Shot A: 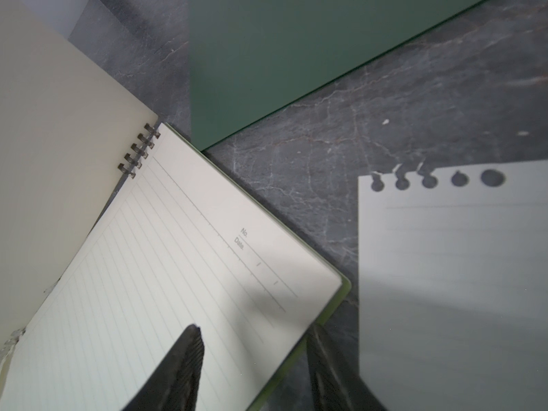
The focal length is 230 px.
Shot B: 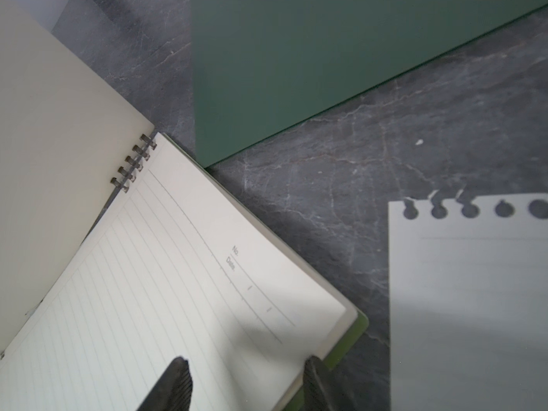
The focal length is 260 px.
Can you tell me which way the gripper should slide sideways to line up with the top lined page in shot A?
left
